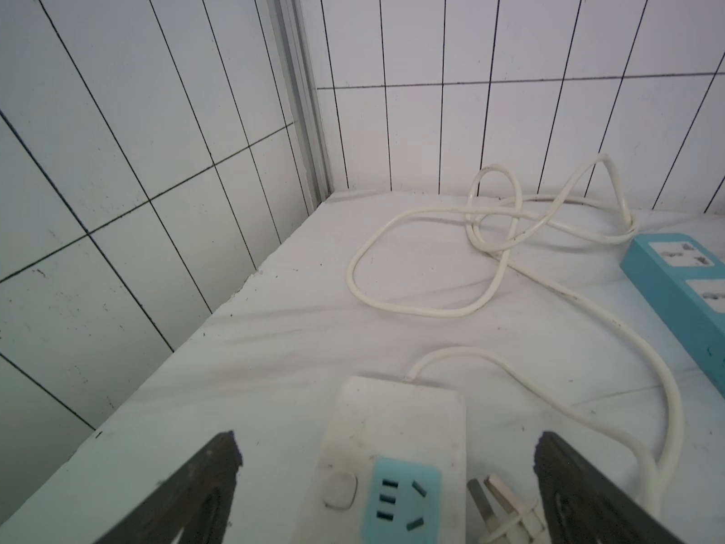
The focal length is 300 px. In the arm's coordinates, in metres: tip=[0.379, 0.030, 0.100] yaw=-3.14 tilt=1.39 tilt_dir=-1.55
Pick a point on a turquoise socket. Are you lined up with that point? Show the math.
Turquoise socket: pixel (716, 328)
Going straight down, the gripper lands at: (389, 519)
Error right in the picture ≈ 0.212 m
Error up in the picture ≈ 0.092 m
Picture right, in the arm's axes = (cos(yaw), sin(yaw)) = (cos(-3.14), sin(-3.14)) = (-1.000, -0.002)
Picture up, in the arm's axes = (-sin(yaw), cos(yaw)) = (0.002, -1.000)
Move = error right × picture right + error up × picture up = 0.212 × (-1.000, -0.002) + 0.092 × (0.002, -1.000) = (-0.212, -0.092) m
New position = tip + move = (0.379, 0.030) + (-0.212, -0.092) = (0.167, -0.062) m
Distance to move = √((-0.212)² + (-0.092)²) = 0.231 m
Lined up (within 0.02 m)? 0.231 ≥ 0.02, so no
